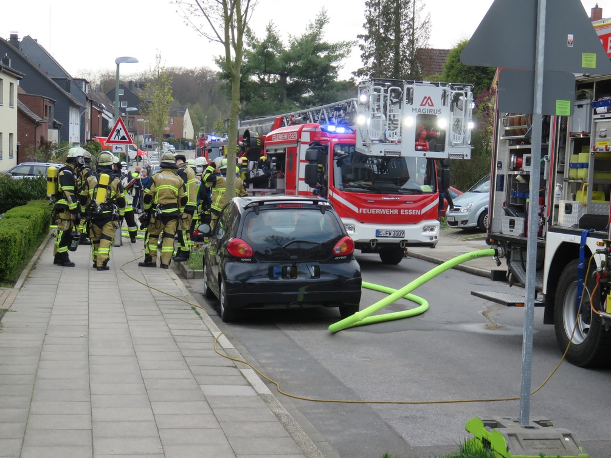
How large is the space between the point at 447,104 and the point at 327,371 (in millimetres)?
8606

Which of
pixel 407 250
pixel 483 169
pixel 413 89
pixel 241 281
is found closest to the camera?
pixel 241 281

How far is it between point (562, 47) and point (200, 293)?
8409 millimetres

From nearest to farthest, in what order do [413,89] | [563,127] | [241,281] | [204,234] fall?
[563,127], [241,281], [204,234], [413,89]

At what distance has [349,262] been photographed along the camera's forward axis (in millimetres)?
9773

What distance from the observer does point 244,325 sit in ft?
31.9

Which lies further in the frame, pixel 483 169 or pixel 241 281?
pixel 483 169

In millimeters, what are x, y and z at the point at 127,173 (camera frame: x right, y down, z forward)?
(-6136, -1923, 27767)

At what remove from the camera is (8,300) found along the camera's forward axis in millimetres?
9758

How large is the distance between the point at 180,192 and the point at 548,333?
6737 mm

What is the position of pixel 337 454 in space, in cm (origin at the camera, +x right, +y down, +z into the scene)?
(20, 142, 510)

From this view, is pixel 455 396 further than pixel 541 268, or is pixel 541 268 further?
pixel 541 268

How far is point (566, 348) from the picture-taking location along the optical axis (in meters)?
7.49

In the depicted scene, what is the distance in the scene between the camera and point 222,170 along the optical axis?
53.5ft

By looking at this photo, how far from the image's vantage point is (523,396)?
4345 mm

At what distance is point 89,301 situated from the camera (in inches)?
402

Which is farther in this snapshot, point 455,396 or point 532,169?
point 455,396

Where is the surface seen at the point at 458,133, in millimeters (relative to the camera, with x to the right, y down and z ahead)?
(2837, -1774, 14992)

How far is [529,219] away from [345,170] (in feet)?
36.6

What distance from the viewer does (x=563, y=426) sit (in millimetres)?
5795

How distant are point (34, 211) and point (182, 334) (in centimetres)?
771

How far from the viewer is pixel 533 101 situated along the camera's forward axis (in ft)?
14.0

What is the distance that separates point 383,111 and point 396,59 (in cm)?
3218
